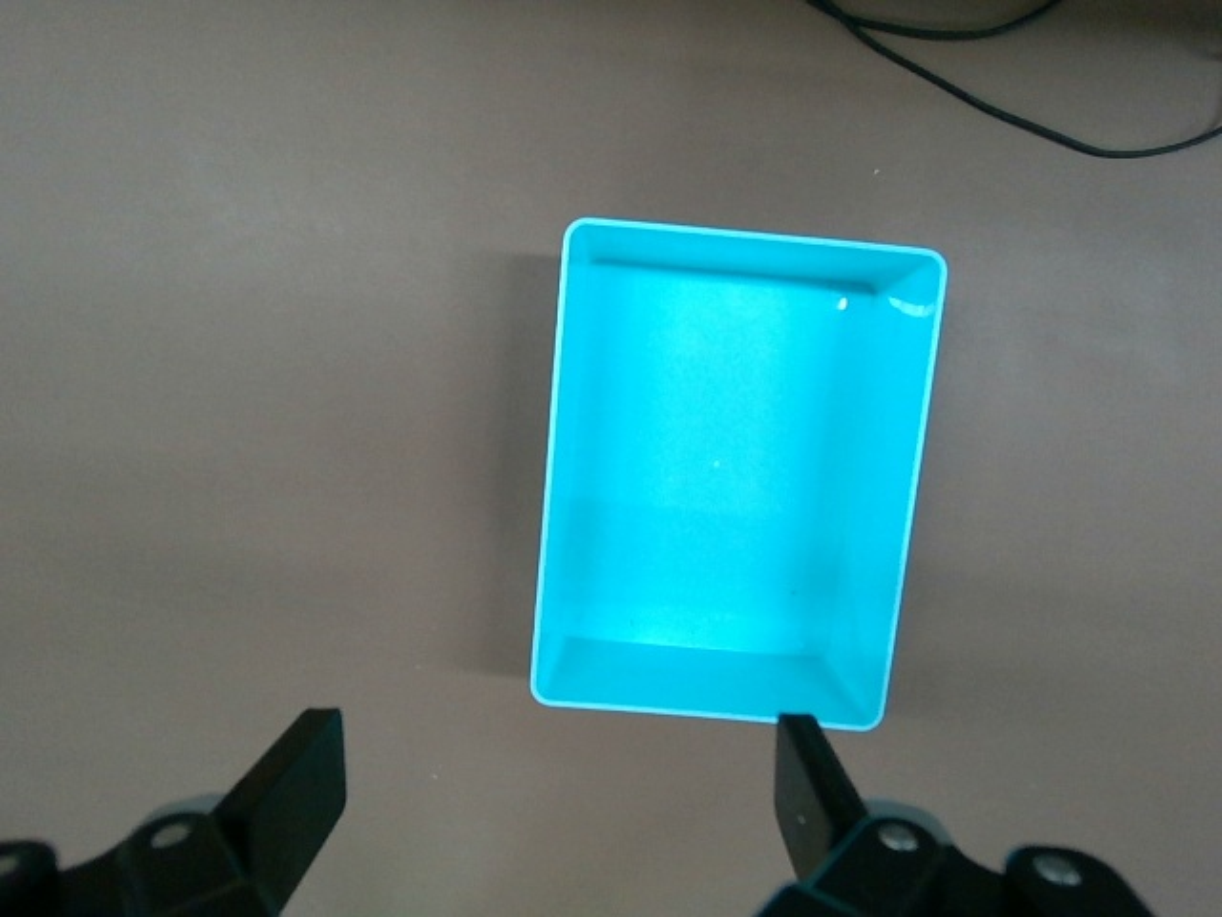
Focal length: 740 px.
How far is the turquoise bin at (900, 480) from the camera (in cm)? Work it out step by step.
Physical span ≈ 31.6 cm
Edges: (715, 716), (757, 233)
Span in pixels = √((757 - 715)² + (716 - 233)²) = 485 px
Depth = focal length × physical span / span in pixels = 740 × 31.6 / 485 = 48.2 cm
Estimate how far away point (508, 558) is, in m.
0.588
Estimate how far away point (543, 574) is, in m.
0.468
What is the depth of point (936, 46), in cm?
53.6
